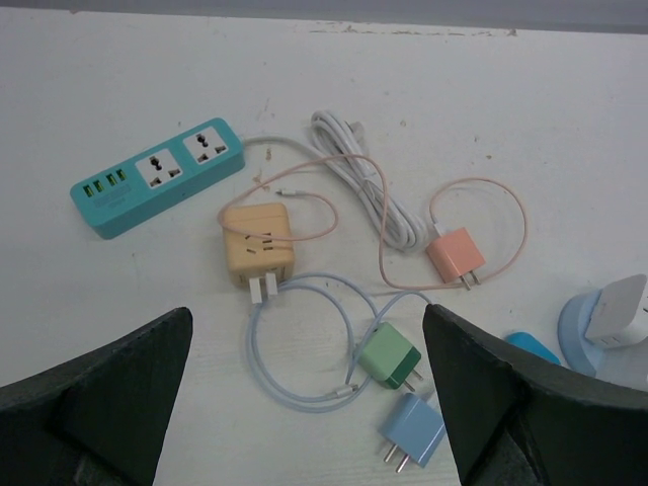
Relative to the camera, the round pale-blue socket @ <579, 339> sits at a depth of 36.3 cm.
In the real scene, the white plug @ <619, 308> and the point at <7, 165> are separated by 58.6 cm, point to point.
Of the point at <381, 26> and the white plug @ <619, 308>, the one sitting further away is the point at <381, 26>.
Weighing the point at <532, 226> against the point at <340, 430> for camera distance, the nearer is the point at <340, 430>.
